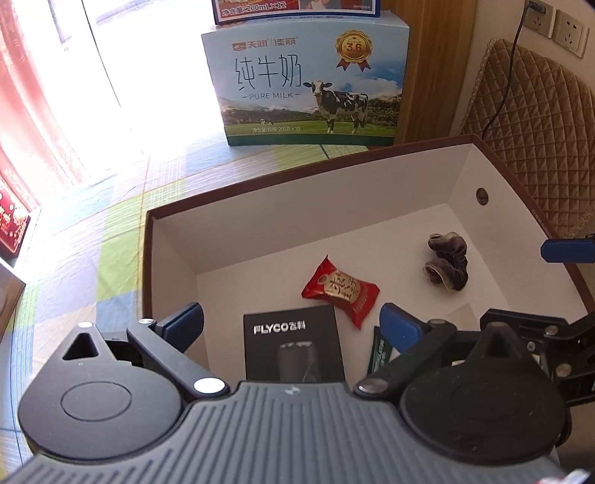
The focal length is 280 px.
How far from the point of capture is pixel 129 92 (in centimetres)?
113.0

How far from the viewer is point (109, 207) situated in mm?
393

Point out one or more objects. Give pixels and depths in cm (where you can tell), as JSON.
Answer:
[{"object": "blue milk carton", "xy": [308, 85], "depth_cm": 34.6}, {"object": "dark purple scrunchie", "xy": [446, 266], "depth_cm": 25.5}, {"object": "red candy packet", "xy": [340, 292], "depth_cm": 26.0}, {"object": "quilted cushion", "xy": [530, 122]}, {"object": "black FLYCO box", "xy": [293, 348], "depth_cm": 21.8}, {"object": "brown-rimmed white box", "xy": [335, 185], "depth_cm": 25.6}]

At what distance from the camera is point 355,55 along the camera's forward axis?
11.84 inches

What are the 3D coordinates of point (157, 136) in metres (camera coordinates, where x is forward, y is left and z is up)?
(1.406, 0.815, 0.612)

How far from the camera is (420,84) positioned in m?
0.568

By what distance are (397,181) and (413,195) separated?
0.043m

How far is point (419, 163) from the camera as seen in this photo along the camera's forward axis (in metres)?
0.262

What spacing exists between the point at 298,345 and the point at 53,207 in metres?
0.559

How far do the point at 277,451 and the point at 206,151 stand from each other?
47.7 centimetres

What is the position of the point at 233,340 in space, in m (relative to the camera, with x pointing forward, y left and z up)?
(0.267, 0.064, -0.101)

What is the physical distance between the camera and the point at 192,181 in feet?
1.336

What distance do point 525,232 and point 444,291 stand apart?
0.113 metres

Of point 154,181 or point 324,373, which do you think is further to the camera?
point 154,181

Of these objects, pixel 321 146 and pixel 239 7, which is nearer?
pixel 239 7

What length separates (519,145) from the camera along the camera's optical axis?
1.544ft

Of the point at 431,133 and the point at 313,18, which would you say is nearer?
the point at 313,18

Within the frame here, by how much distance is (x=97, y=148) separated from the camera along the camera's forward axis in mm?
1155
